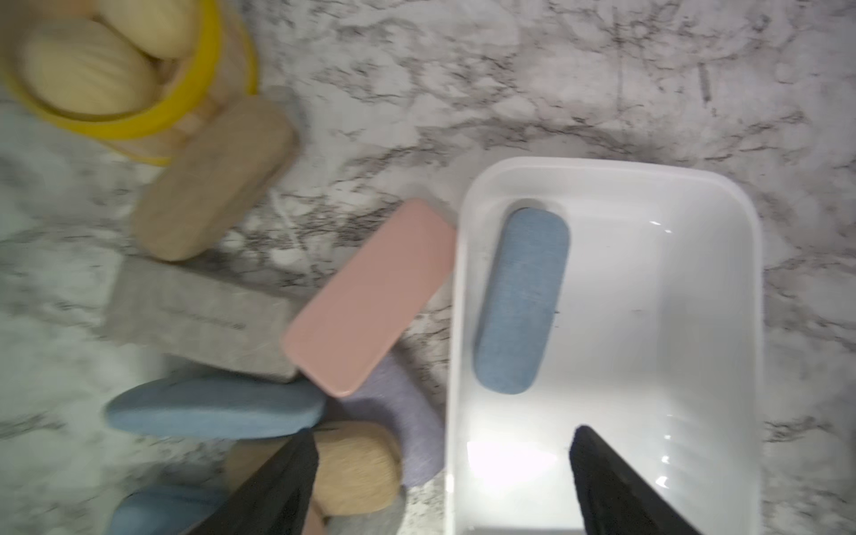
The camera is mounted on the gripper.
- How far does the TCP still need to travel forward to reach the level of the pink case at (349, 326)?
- 118 mm
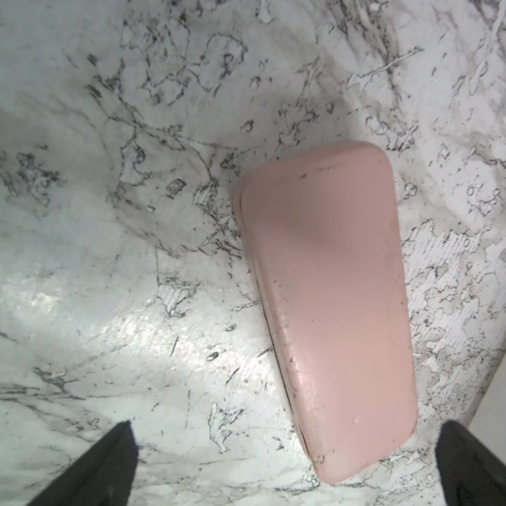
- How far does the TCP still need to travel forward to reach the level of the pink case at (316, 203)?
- 62 mm
